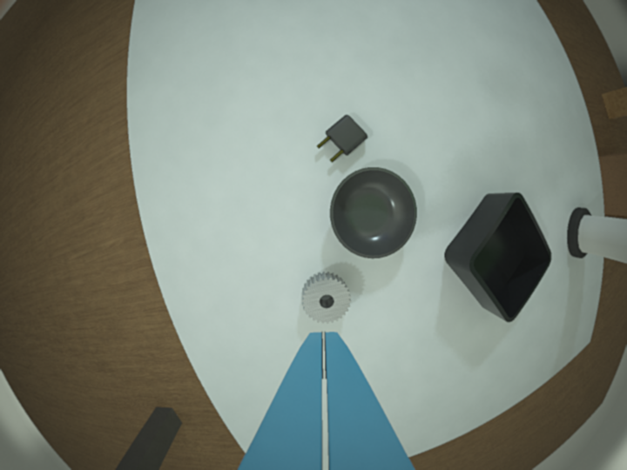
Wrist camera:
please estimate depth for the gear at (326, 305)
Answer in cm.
24.5 centimetres.

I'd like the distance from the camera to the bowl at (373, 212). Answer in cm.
25.0 centimetres.

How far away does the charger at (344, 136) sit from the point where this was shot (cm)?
23.1 centimetres.

